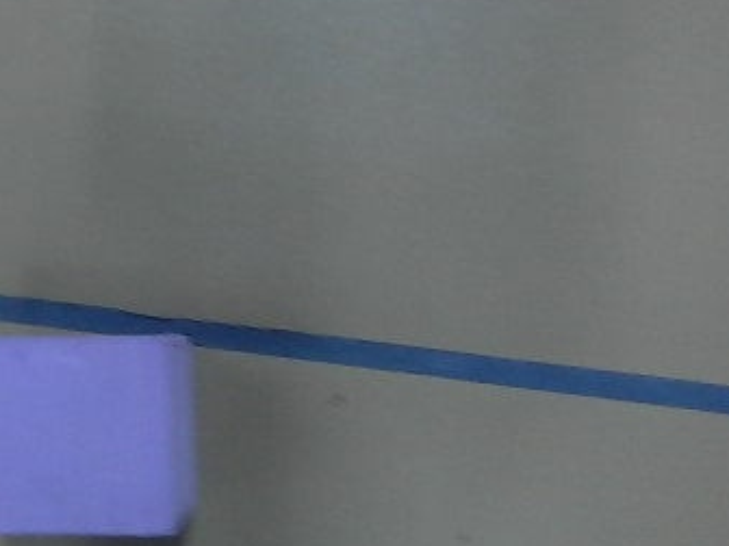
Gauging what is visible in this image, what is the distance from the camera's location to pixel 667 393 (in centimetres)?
37.1

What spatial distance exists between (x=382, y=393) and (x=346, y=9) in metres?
0.142

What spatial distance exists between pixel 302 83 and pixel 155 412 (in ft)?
0.452

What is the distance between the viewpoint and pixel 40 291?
36.0cm

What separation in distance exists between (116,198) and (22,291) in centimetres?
4.9

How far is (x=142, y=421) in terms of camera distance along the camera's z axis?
30.2 centimetres

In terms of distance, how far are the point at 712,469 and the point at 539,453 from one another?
60 millimetres

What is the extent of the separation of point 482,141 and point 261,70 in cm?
8.5

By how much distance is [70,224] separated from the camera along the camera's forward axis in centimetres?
36.2

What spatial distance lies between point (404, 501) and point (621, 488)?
0.250 feet

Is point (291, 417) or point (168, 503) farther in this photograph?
point (291, 417)

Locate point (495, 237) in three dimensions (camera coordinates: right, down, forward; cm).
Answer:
(4.7, -1.3, 37.0)

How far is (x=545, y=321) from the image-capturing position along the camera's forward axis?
37.0 centimetres

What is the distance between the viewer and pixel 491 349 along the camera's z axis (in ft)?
1.209

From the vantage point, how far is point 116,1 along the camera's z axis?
36.7 centimetres

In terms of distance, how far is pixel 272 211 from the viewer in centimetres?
36.6

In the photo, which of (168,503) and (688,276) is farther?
(688,276)

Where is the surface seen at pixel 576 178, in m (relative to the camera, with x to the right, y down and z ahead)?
(0.075, -0.034, 0.373)

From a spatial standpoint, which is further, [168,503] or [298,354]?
[298,354]

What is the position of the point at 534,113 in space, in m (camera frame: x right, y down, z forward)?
(0.061, -0.058, 0.373)

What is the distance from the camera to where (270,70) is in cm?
36.9
